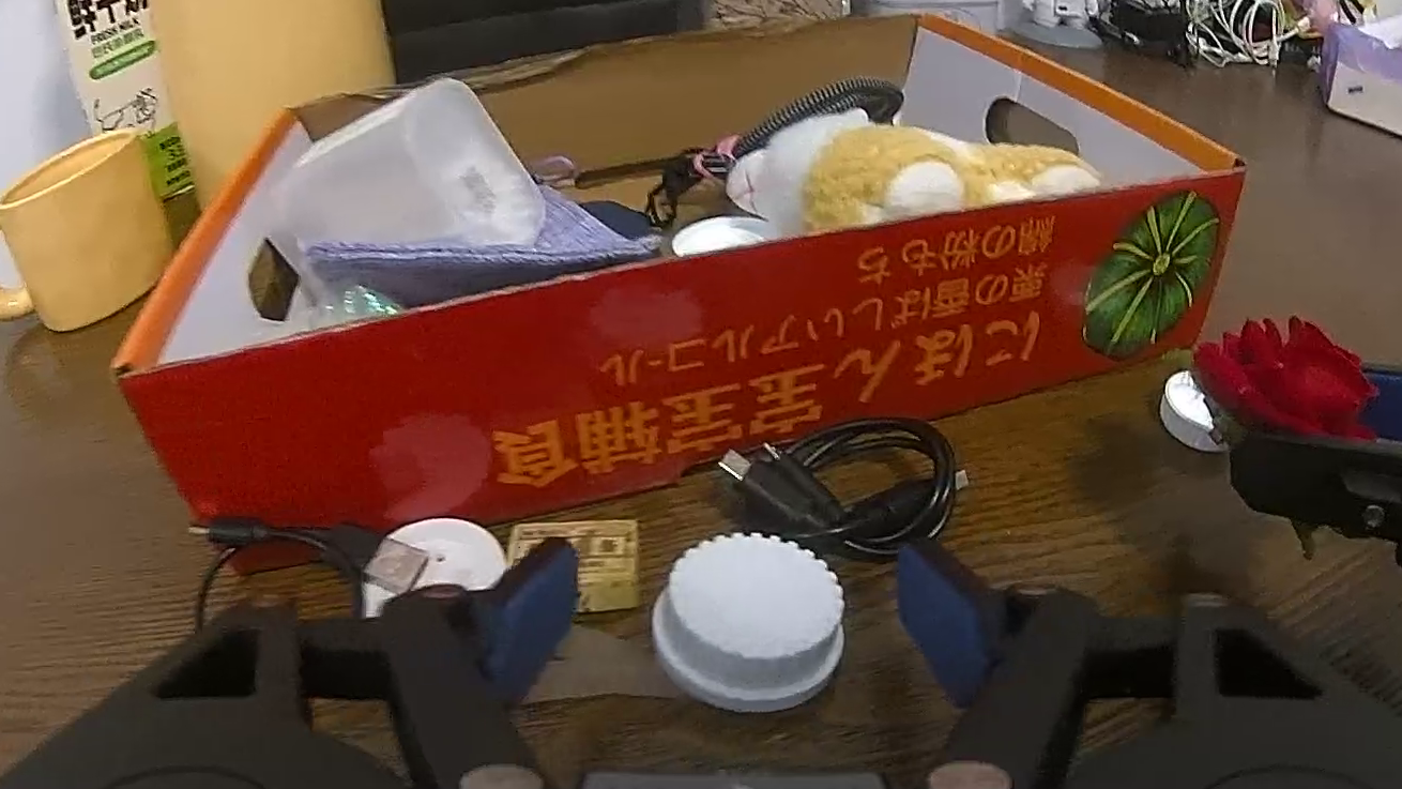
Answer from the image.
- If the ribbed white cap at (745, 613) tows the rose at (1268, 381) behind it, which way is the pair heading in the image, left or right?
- Left
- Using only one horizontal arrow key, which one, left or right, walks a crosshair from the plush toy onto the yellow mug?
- Left
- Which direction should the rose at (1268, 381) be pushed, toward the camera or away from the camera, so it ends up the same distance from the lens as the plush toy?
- Away from the camera
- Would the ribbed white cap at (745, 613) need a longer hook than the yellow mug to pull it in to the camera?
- No
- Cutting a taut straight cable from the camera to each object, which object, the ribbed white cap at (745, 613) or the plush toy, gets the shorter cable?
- The ribbed white cap
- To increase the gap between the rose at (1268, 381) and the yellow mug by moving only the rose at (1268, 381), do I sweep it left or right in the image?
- Right
